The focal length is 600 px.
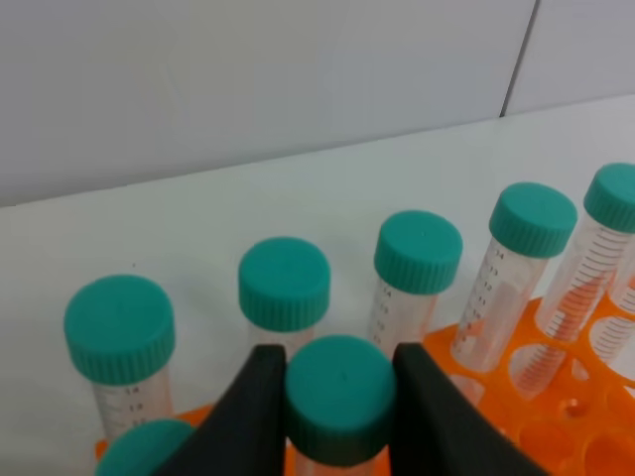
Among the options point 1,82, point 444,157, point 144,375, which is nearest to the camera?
point 144,375

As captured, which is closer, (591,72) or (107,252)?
(107,252)

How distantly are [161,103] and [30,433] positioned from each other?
185mm

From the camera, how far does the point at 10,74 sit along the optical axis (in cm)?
29.6

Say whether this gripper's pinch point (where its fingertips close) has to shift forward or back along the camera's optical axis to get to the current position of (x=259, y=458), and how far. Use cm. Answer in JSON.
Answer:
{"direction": "back", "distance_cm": 3.8}

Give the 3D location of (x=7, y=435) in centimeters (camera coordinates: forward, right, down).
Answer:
(23.6, -12.3, 7.6)

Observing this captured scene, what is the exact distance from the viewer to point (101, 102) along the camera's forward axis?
32.5 cm

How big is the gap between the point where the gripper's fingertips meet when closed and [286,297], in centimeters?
2.2

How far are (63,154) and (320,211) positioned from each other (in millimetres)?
148

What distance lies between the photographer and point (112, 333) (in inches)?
4.85

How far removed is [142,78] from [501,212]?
22.9 centimetres

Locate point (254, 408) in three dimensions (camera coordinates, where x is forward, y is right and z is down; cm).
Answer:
(9.3, -1.1, 2.6)

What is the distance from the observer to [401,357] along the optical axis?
0.106m

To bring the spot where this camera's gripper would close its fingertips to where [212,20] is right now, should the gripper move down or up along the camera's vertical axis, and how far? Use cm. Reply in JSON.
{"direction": "up", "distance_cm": 14.6}

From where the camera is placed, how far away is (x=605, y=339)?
24.1 cm

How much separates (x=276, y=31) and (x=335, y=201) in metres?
0.104

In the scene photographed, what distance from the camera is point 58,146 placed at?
33.2 cm

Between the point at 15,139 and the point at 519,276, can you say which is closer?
the point at 519,276

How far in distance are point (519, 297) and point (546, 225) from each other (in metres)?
0.031

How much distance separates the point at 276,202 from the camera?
0.364 m

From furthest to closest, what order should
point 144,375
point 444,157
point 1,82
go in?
point 444,157
point 1,82
point 144,375

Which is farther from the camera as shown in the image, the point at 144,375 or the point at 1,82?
the point at 1,82

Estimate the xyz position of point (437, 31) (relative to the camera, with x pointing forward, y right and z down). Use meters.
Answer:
(0.384, 0.072, -0.133)

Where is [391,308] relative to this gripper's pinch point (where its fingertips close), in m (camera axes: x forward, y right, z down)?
(0.039, 0.015, -0.012)

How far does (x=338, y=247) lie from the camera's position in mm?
337

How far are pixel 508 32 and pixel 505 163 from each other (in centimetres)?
8.7

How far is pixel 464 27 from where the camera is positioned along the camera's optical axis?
0.391m
